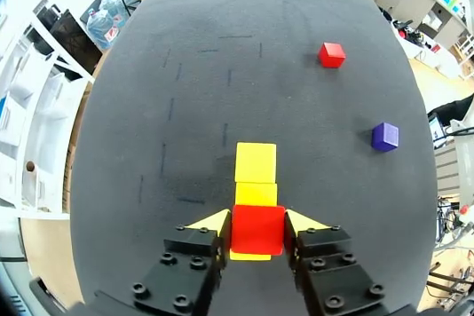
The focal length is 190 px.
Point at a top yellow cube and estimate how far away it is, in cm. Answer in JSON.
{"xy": [255, 164], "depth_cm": 14.0}
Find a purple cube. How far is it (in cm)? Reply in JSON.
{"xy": [385, 133], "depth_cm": 21.2}
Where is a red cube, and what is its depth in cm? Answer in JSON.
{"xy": [332, 55], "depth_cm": 24.7}
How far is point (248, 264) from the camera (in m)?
0.19
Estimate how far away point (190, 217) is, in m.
0.21
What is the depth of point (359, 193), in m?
0.22
